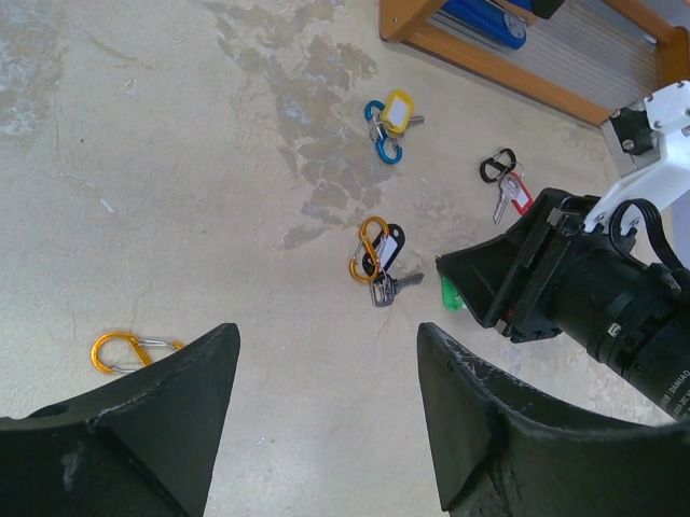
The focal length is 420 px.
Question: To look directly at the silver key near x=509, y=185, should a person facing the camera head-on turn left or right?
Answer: left

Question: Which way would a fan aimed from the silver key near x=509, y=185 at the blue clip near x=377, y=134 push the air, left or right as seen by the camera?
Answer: left

